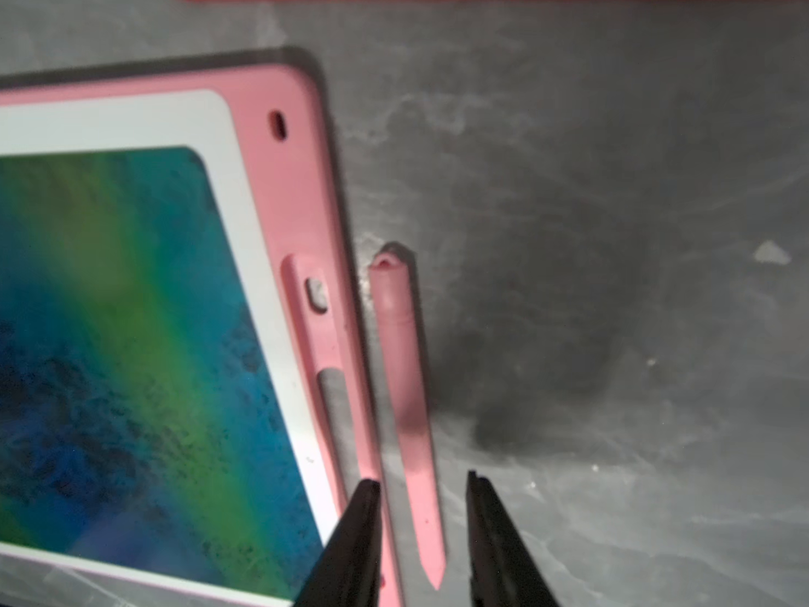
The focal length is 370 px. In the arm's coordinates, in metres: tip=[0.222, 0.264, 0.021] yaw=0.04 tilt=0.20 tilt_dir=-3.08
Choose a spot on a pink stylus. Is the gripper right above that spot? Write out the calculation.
Pink stylus: at (387, 273)
Going straight down, the gripper lands at: (411, 461)
Offset right in the image ≈ -0.006 m
Offset up in the image ≈ 0.056 m
Image right, in the arm's axes = (cos(yaw), sin(yaw)) = (cos(0.04), sin(0.04)) = (0.999, 0.040)
Image up, in the arm's axes = (-sin(yaw), cos(yaw)) = (-0.040, 0.999)
Move = offset right * image right + offset up * image up = -0.006 * (0.999, 0.040) + 0.056 * (-0.040, 0.999) = (-0.008, 0.056) m
Goal = tip + move = (0.222, 0.264) + (-0.008, 0.056) = (0.214, 0.320) m
Distance to move = sqrt((-0.008)^2 + 0.056^2) = 0.057 m
Lined up (within 0.02 m)? 0.057 >= 0.02, so no
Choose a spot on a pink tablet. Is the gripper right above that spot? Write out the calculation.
Pink tablet: at (107, 234)
Going straight down, the gripper lands at: (411, 461)
Offset right in the image ≈ -0.076 m
Offset up in the image ≈ 0.060 m
Image right, in the arm's axes = (cos(yaw), sin(yaw)) = (cos(0.04), sin(0.04)) = (0.999, 0.040)
Image up, in the arm's axes = (-sin(yaw), cos(yaw)) = (-0.040, 0.999)
Move = offset right * image right + offset up * image up = -0.076 * (0.999, 0.040) + 0.060 * (-0.040, 0.999) = (-0.078, 0.057) m
Goal = tip + move = (0.222, 0.264) + (-0.078, 0.057) = (0.144, 0.321) m
Distance to move = sqrt((-0.078)^2 + 0.057^2) = 0.097 m
Lined up (within 0.02 m)? 0.097 >= 0.02, so no
